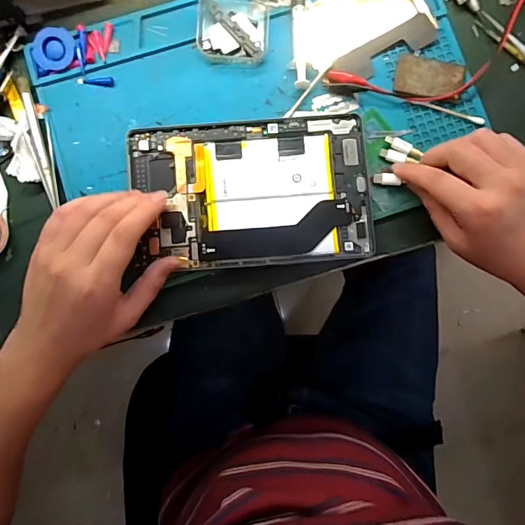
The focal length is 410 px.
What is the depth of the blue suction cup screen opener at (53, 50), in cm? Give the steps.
Endpoints: (53, 27), (53, 72)
Real size ≈ 4.1 cm
Size in pixels = 72 - 27 = 45 px
Depth = focal length · real size / size in pixels = 410 · 4.1 / 45 = 37.4 cm
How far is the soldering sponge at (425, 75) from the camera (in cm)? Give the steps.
Endpoints: (394, 71), (463, 85)
Real size ≈ 6.3 cm
Size in pixels = √((463 - 394)² + (85 - 71)²) = 70 px
Depth = focal length · real size / size in pixels = 410 · 6.3 / 70 = 36.9 cm
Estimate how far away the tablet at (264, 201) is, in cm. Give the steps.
Endpoints: (130, 186), (366, 161)
Real size ≈ 20.8 cm
Size in pixels = √((366 - 130)² + (186 - 161)²) = 237 px
Depth = focal length · real size / size in pixels = 410 · 20.8 / 237 = 36.0 cm
